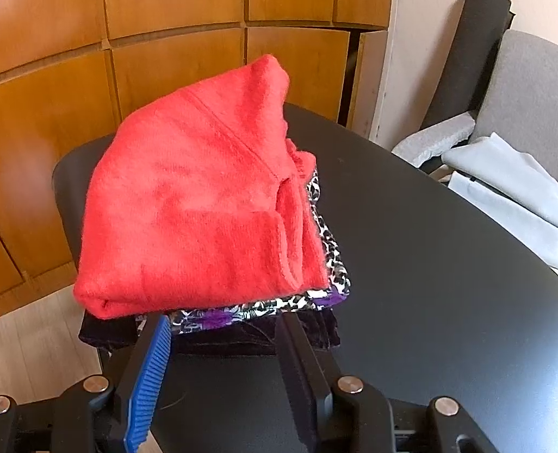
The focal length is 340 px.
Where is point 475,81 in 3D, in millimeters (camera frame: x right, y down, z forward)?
(628, -440, 845)

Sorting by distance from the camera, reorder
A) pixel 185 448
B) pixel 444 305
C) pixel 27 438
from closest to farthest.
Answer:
pixel 27 438, pixel 185 448, pixel 444 305

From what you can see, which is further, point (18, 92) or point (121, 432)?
point (18, 92)

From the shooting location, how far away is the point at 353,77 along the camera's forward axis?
3.686 ft

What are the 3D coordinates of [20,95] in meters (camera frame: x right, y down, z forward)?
(-0.494, -0.267, 0.478)

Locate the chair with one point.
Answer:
(545, 96)

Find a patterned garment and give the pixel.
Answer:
(256,306)

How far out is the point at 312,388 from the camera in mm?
83

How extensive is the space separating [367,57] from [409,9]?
30.4 cm

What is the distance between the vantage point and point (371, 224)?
1.438ft

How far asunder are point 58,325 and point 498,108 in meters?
1.408

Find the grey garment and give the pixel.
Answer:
(528,200)

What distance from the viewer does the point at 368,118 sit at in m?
1.327

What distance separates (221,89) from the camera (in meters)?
0.314

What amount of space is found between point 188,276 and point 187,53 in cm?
65.7

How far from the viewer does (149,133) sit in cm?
28.7

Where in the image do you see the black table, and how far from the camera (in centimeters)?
(447, 287), 37.0 centimeters

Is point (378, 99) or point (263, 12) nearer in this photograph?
point (263, 12)

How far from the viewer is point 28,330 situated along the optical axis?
0.740 metres

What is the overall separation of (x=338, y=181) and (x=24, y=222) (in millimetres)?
707

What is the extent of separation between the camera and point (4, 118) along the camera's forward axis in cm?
47.8
